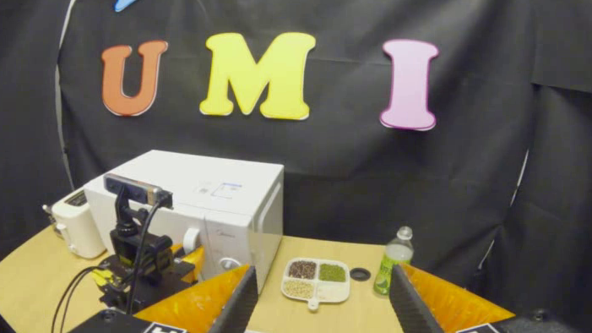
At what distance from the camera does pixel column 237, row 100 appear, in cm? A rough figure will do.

82

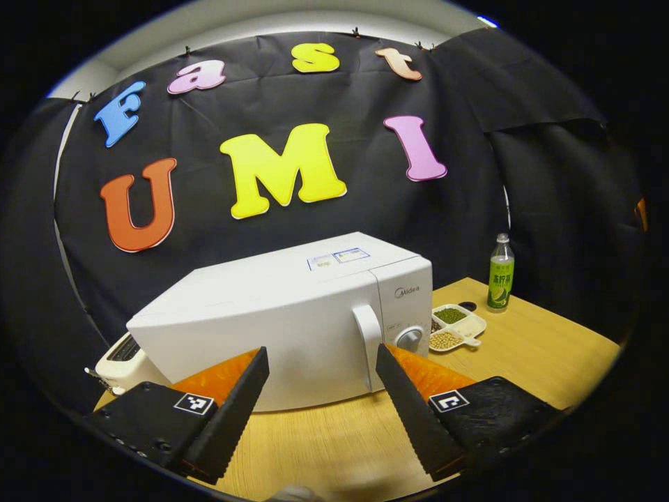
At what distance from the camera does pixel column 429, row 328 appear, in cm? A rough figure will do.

26

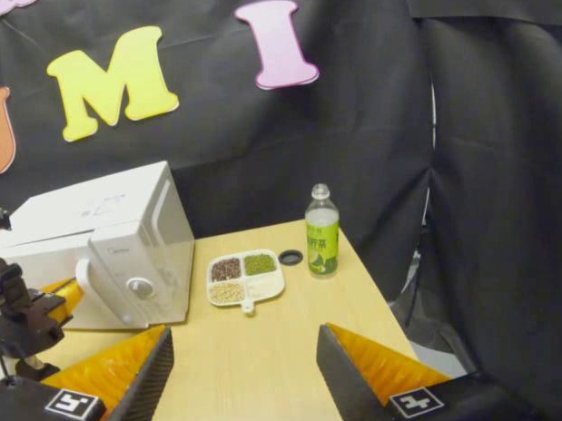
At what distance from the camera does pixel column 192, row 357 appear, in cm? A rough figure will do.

42

